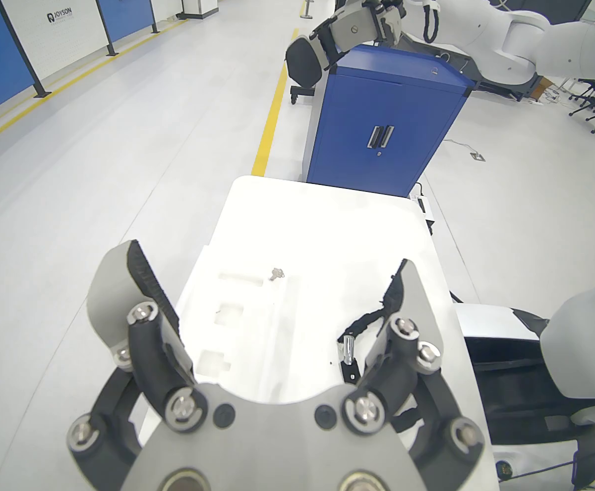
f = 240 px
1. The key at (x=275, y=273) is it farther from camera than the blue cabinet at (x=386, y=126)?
no
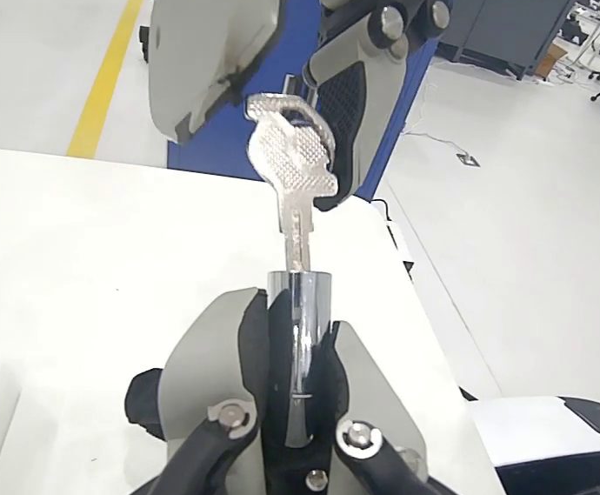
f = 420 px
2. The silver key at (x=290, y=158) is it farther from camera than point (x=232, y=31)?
yes
